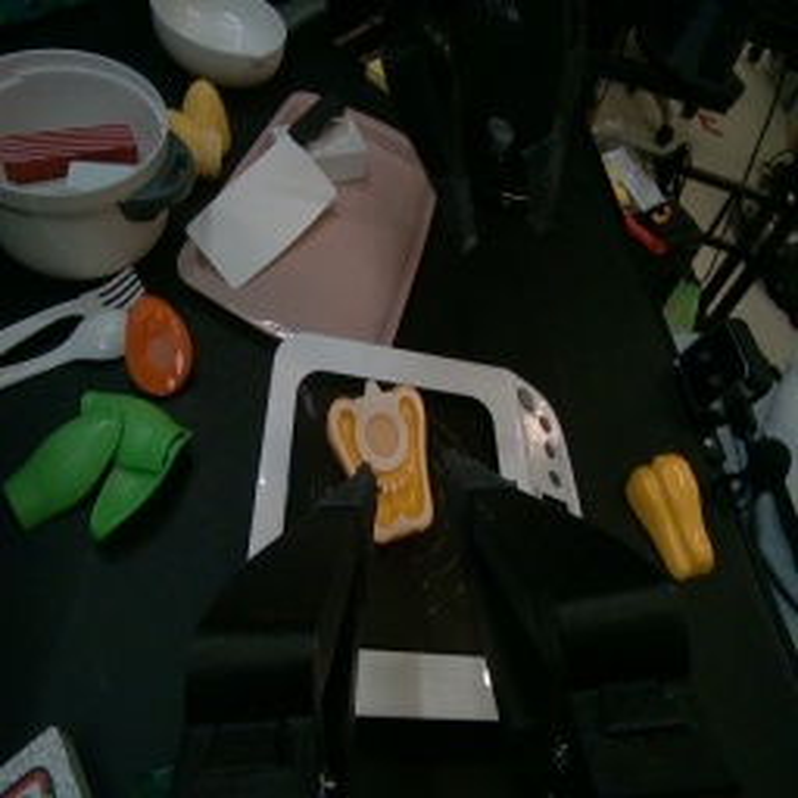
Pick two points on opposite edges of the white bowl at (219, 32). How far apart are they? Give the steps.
Real size ≈ 9.6 cm
Edges: (163, 43), (285, 43)
Size in the image = 285 − 163 = 122 px
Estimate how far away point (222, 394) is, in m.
0.278
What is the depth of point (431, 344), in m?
0.337
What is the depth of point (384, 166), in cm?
41.3
